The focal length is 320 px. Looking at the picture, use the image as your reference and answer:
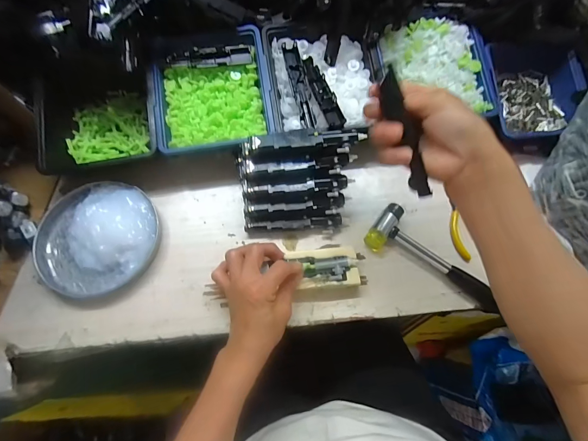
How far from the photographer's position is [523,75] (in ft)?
1.549

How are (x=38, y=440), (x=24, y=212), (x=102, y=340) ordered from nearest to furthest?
(x=102, y=340) < (x=24, y=212) < (x=38, y=440)

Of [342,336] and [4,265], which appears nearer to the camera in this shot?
[4,265]

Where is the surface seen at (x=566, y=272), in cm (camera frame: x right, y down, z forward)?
(21.4, 4.1, 25.3)

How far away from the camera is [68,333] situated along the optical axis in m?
0.370

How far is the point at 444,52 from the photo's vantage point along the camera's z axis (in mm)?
439

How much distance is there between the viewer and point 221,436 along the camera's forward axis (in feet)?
0.977

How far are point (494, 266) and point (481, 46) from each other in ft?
1.066

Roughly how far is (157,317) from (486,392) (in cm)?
75.7

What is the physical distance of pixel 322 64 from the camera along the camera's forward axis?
44.1 cm

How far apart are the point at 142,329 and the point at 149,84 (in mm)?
302

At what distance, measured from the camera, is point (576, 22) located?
0.431 m

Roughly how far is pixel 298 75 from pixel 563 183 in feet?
1.114

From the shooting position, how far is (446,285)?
0.386 m

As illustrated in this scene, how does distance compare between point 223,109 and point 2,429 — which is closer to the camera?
point 223,109

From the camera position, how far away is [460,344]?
34.32 inches

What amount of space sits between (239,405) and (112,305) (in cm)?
19.6

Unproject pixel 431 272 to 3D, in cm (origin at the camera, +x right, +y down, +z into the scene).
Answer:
(16.8, 6.4, 39.3)

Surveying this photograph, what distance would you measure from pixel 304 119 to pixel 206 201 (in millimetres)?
168

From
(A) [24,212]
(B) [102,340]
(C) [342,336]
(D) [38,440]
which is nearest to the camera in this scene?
(B) [102,340]

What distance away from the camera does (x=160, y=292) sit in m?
0.388

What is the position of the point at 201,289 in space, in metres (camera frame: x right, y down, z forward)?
(-0.112, 0.083, 0.388)
